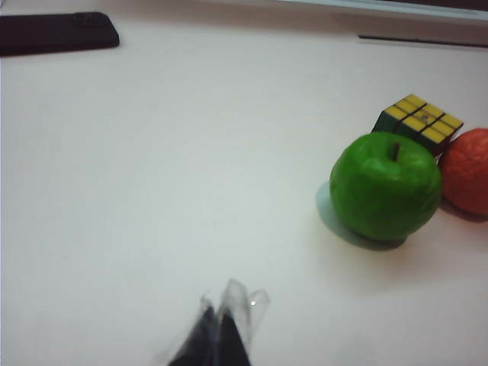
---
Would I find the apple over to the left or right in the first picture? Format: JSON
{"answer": "right"}
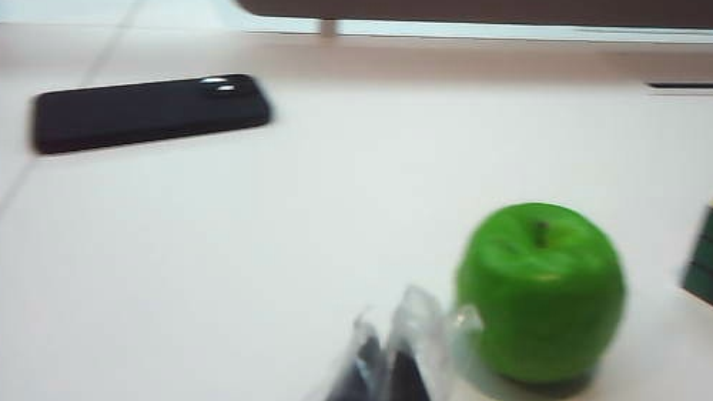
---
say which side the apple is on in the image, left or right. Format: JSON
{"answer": "right"}
